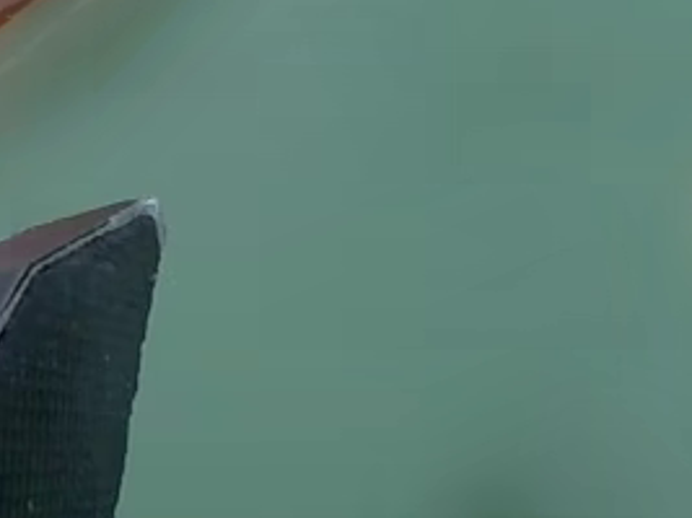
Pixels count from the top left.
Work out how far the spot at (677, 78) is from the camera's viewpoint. 19.1 centimeters
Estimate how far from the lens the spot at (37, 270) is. 7.8 centimeters
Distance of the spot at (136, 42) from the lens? 20.5 centimeters
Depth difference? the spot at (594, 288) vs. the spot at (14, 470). 9.0 centimeters
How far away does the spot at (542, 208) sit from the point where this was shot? 17.4 centimeters
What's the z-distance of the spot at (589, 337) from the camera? 15.8 centimeters
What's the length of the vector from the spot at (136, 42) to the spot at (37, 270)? 13.5 centimeters
